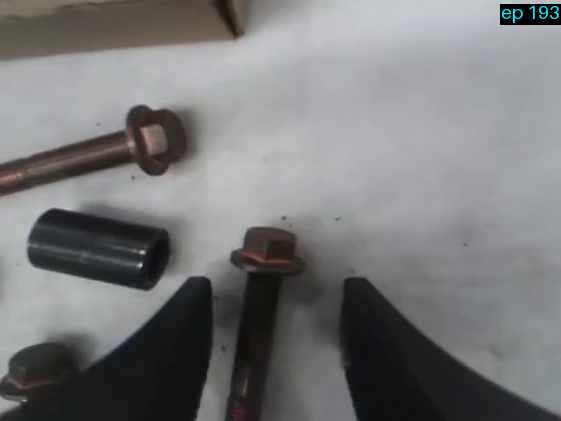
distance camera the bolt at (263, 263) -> 4.3 in
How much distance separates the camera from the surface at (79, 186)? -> 5.2 in
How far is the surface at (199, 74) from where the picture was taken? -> 5.0 in
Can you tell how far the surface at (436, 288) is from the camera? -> 4.7 in
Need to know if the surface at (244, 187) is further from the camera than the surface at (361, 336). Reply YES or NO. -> YES
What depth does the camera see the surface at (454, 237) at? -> 4.6 in
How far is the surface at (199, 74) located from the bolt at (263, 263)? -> 2.3 in
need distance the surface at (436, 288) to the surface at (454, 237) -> 0.6 in
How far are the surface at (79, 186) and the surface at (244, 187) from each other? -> 2.0 in
